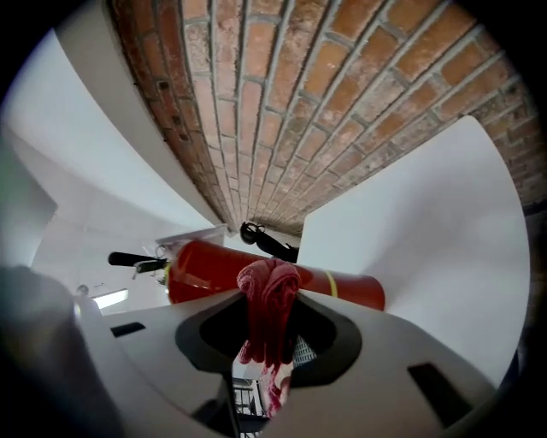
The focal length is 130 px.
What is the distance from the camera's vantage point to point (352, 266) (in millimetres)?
332

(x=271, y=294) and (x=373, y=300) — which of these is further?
(x=373, y=300)

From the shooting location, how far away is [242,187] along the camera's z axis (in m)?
0.65

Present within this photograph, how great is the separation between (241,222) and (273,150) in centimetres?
122.4

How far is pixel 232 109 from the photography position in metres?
0.25

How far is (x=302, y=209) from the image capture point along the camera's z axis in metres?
0.72

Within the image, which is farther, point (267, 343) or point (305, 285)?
point (305, 285)

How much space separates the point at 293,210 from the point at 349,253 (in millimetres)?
472

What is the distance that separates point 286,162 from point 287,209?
400 millimetres

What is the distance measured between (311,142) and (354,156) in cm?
12.4

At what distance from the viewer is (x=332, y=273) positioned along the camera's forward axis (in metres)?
0.23

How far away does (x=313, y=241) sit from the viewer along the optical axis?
0.61 m

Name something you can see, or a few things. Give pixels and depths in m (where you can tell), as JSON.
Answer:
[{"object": "yellow band", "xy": [332, 286]}, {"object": "red cloth", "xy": [267, 316], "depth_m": 0.088}]

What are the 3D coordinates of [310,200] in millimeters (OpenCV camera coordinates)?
(196, -124, 607)

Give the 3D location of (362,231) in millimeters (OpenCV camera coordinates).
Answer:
(269, 15, 330)

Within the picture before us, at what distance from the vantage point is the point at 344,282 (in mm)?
207

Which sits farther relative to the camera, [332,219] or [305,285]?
[332,219]

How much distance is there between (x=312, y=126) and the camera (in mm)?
252
